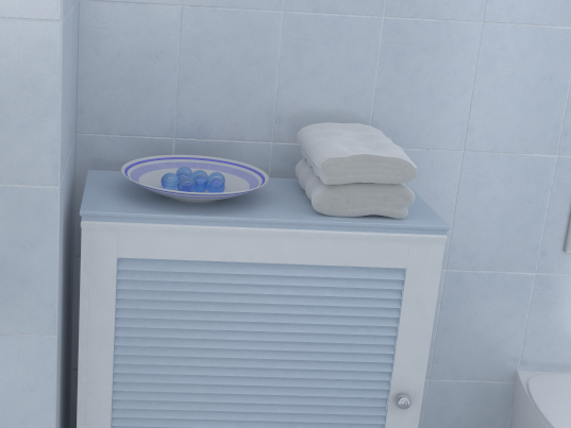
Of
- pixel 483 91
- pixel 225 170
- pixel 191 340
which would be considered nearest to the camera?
pixel 191 340

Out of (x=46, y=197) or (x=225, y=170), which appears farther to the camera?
(x=225, y=170)

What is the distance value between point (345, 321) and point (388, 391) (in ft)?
0.70

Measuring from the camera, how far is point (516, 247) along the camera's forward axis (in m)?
2.64

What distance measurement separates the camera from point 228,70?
2376 millimetres

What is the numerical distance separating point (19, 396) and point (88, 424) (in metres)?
0.21

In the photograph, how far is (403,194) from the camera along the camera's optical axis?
213 centimetres

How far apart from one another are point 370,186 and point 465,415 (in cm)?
98

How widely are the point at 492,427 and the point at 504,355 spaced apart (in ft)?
0.76

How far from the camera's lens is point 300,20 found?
2.37 metres

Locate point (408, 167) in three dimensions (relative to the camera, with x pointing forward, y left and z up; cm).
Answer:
(210, -27, 10)

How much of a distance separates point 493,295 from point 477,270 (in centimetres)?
9

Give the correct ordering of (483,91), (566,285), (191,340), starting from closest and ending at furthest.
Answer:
1. (191,340)
2. (483,91)
3. (566,285)

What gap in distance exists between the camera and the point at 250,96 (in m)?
2.40

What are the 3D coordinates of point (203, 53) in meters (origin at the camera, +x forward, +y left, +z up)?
(2.35, 0.21, 0.40)

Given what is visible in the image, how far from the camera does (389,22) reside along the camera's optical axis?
240cm

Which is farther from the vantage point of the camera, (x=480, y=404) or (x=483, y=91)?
(x=480, y=404)

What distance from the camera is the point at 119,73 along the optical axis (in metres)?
2.34

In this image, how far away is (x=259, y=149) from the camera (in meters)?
2.45

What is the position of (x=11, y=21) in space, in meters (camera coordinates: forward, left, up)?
(1.78, 0.53, 0.37)

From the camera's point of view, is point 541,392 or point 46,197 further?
point 541,392

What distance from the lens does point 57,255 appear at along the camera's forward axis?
1931mm

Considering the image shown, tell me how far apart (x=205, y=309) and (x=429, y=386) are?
0.89 metres
